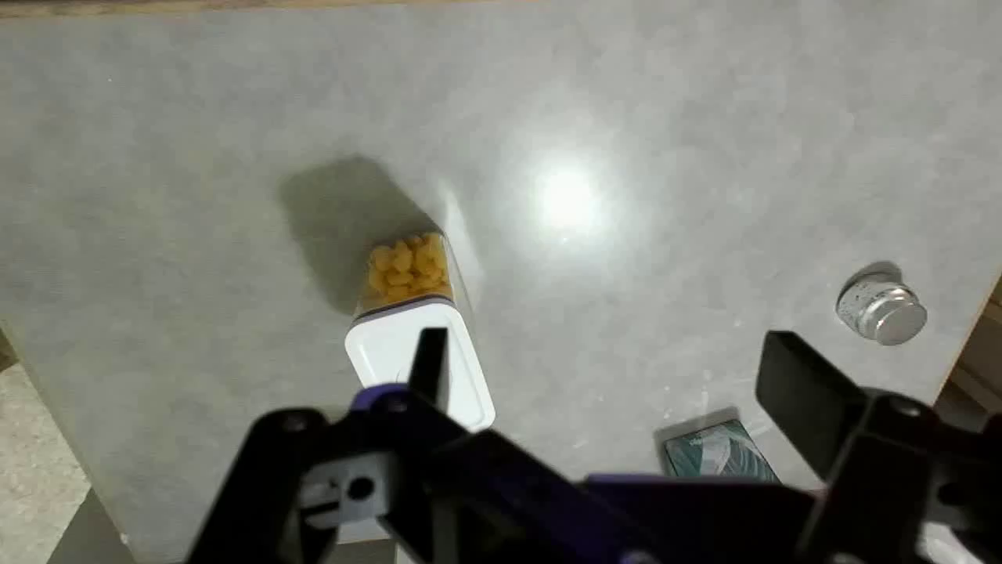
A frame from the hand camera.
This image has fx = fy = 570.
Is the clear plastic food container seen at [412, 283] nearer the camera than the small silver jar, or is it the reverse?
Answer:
clear plastic food container
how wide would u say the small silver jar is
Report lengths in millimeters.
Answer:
98
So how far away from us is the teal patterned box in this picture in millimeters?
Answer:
816
